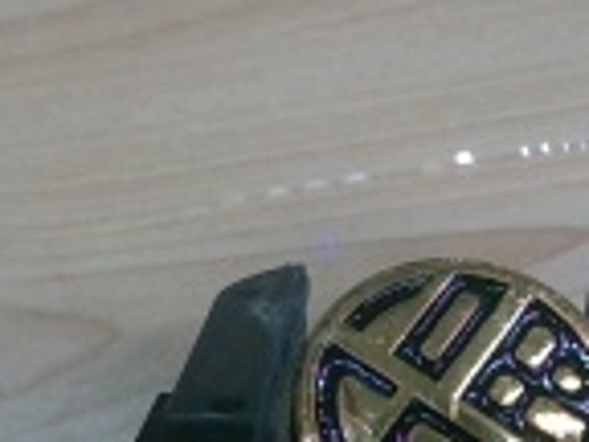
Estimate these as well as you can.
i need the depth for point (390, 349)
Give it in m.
Roughly 0.080 metres.

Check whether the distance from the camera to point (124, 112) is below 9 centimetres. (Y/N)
N

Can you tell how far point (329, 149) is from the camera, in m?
It's roughly 0.148 metres from the lens.

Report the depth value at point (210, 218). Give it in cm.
Looks like 13.9 centimetres.

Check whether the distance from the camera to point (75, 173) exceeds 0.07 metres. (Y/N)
Y

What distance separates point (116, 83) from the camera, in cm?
Close to 15.7 centimetres.

